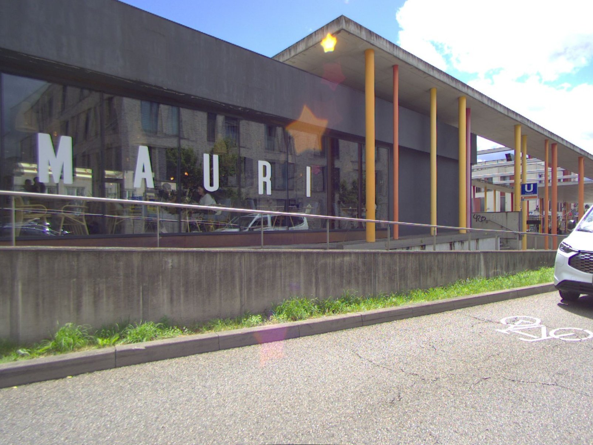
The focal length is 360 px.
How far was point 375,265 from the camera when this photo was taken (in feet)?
21.0

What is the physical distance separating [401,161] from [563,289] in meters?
7.85

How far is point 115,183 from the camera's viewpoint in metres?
17.8

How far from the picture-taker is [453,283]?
23.5 feet

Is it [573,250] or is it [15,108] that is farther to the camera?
[15,108]

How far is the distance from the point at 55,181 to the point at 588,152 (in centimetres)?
3312

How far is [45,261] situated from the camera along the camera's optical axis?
3.95m

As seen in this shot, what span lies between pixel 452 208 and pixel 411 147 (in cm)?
404

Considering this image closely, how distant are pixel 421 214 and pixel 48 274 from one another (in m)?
13.3

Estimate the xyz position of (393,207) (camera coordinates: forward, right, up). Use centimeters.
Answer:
(1195, 319, 47)

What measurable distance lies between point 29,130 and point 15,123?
12.3 inches

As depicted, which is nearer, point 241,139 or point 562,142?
point 241,139

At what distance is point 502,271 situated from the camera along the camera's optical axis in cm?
901

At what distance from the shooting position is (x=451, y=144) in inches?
628

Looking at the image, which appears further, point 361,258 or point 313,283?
point 361,258

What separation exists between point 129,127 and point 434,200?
1192 centimetres

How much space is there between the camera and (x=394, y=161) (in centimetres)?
1195

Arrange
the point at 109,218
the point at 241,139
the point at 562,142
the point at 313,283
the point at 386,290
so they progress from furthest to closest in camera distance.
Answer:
the point at 562,142 > the point at 241,139 > the point at 109,218 > the point at 386,290 > the point at 313,283

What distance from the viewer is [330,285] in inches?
229

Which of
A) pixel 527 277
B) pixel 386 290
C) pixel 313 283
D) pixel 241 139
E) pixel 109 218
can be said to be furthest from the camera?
pixel 241 139

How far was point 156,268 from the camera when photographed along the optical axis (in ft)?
14.7

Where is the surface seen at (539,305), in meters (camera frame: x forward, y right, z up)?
(6.20, 4.19, -1.37)

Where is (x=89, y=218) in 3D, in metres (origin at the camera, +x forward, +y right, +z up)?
(10.99, -6.15, 0.11)
